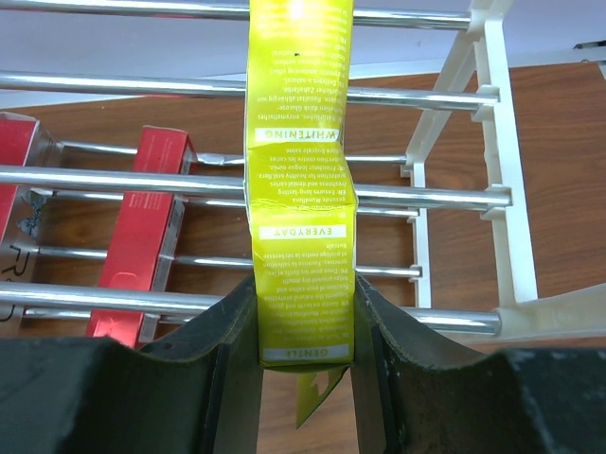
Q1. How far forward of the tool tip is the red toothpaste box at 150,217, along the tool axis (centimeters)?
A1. The axial distance from the jaws to the red toothpaste box at 150,217 is 11.7 centimeters.

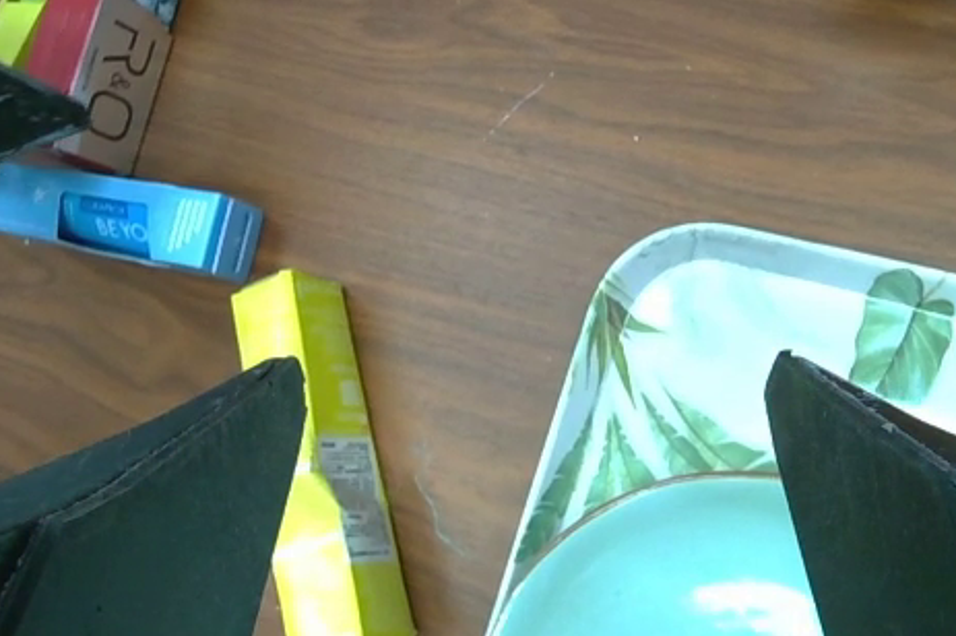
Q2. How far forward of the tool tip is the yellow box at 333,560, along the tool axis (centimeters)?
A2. The axial distance from the jaws to the yellow box at 333,560 is 3.2 centimeters.

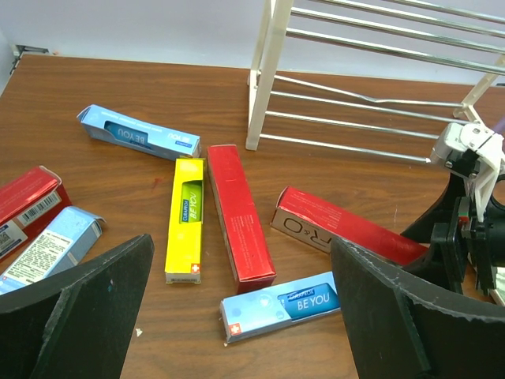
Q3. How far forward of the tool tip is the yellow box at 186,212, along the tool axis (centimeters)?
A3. The axial distance from the jaws to the yellow box at 186,212 is 14.4 centimeters.

